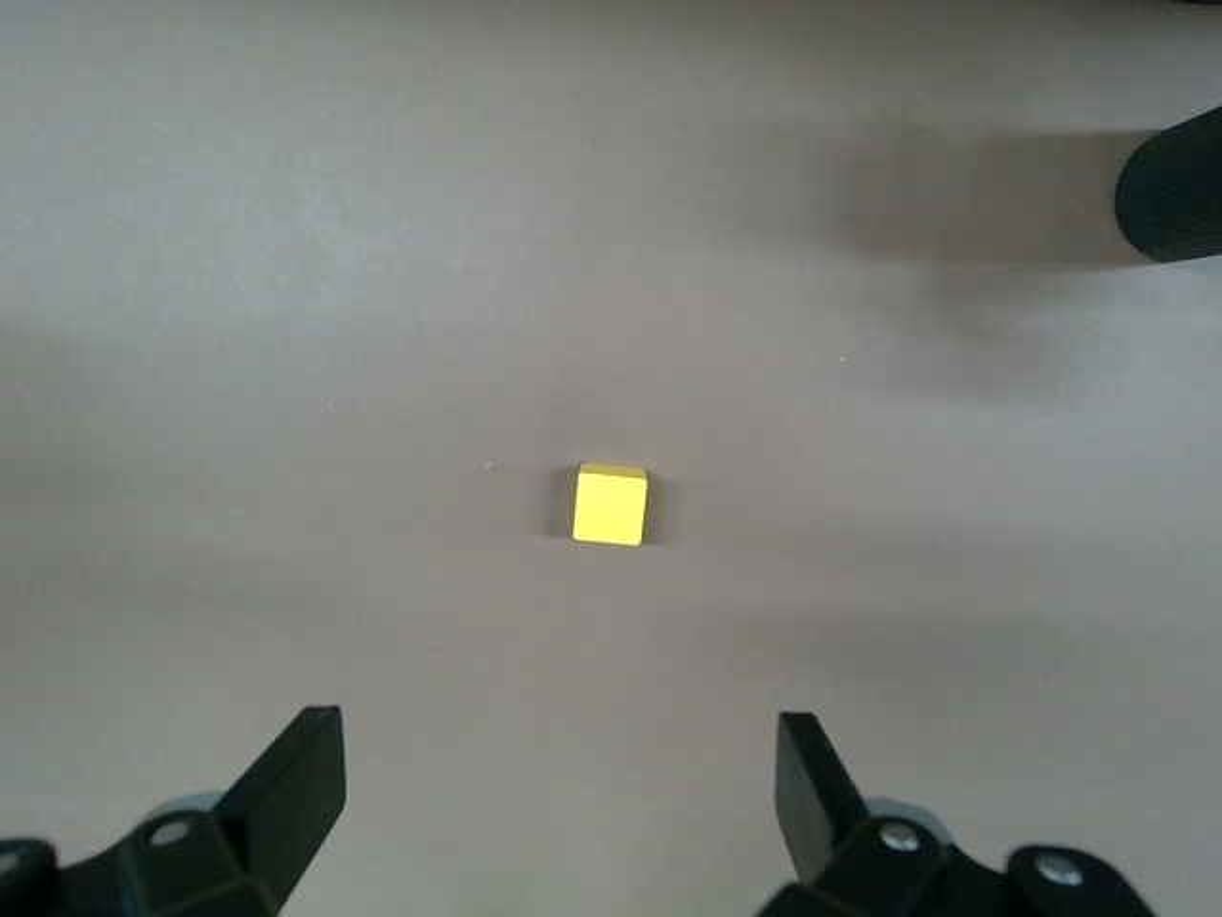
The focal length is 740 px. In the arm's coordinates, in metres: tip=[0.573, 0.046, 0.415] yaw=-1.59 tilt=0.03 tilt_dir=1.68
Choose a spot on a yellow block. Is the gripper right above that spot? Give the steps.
Yellow block: at (611, 505)
Spot straight below the gripper: (609, 482)
Offset right in the image ≈ 0.002 m
Offset up in the image ≈ -0.016 m
Image right, in the arm's axes = (cos(yaw), sin(yaw)) = (cos(-1.59), sin(-1.59)) = (-0.019, -1.000)
Image up, in the arm's axes = (-sin(yaw), cos(yaw)) = (1.000, -0.019)
Move = offset right * image right + offset up * image up = 0.002 * (-0.019, -1.000) + (-0.016) * (1.000, -0.019) = (-0.016, -0.002) m
Goal = tip + move = (0.573, 0.046) + (-0.016, -0.002) = (0.557, 0.044) m
Length of the move = sqrt((-0.016)^2 + (-0.002)^2) = 0.016 m
Lined up (within 0.02 m)? 0.016 < 0.02, so yes
